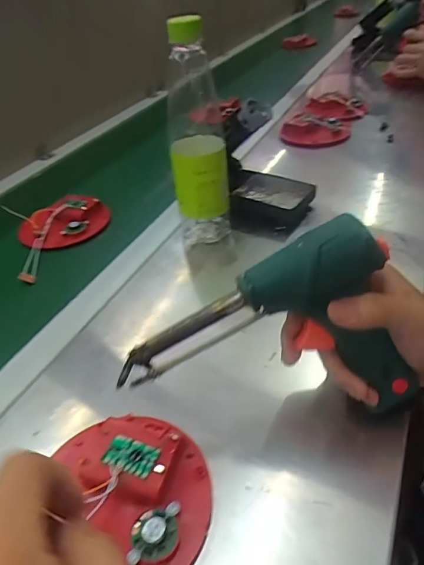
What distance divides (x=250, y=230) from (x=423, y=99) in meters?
0.681

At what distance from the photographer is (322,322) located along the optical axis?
0.287m

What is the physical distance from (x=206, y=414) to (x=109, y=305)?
6.08 inches

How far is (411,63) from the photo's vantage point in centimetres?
94.5

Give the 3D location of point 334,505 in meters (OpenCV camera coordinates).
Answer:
(0.079, 0.143, 0.271)

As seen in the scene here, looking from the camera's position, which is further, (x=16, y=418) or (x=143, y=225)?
(x=143, y=225)

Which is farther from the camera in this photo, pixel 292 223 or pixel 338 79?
pixel 338 79

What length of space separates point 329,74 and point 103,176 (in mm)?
737

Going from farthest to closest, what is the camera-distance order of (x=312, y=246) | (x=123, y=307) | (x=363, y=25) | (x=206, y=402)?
(x=363, y=25), (x=123, y=307), (x=206, y=402), (x=312, y=246)

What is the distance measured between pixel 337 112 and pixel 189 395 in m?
0.660

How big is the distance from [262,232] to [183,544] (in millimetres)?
378

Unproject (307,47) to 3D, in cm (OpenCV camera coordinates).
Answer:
(36.8, -90.9, 164.1)

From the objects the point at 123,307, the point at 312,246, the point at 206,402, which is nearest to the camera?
the point at 312,246

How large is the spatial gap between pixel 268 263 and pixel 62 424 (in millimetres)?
208

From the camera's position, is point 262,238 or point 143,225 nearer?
point 262,238

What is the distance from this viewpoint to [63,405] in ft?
1.146

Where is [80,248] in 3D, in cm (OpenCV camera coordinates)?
(-17.6, -4.5, 56.6)

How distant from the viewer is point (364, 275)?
273 millimetres

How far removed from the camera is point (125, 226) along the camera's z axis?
806 mm

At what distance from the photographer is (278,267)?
0.877 feet

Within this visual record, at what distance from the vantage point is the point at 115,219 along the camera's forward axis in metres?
0.790

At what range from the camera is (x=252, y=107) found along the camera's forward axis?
521 millimetres

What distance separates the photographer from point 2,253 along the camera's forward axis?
1.884 feet
